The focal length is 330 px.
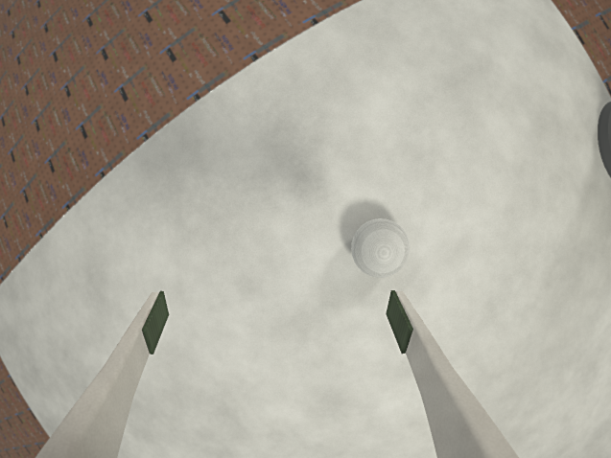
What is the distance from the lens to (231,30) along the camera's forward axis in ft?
3.683

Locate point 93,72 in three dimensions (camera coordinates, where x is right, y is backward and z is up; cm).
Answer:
(-95.9, -119.6, 73.4)

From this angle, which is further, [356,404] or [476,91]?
[356,404]

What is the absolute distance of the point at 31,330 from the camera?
0.312 metres

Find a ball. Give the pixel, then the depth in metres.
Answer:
[380, 248], 0.218 metres

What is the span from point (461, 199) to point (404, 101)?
0.091m

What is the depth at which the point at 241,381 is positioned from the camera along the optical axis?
0.928 feet

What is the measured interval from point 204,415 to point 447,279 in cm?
26.5

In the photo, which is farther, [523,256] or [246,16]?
[246,16]

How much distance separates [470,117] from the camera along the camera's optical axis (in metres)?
0.242

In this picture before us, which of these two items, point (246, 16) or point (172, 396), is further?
point (246, 16)

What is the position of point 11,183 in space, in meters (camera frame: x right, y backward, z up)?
(-1.591, -1.303, 0.255)

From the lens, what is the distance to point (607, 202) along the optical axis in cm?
23.2

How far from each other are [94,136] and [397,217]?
4.735ft

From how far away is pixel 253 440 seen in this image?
0.947ft

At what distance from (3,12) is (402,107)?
269.4 cm

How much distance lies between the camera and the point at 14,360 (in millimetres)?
324

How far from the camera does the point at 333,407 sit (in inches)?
10.88
